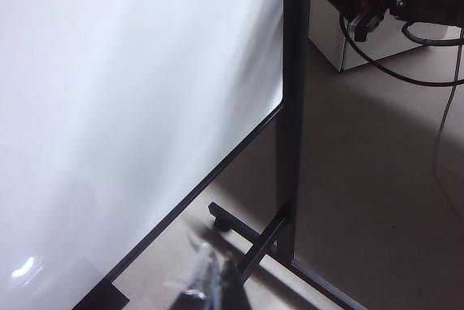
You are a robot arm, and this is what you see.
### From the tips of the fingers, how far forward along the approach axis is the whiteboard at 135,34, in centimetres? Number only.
20.9

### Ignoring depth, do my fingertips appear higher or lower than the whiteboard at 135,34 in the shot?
lower

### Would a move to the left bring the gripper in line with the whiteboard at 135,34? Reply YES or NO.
YES

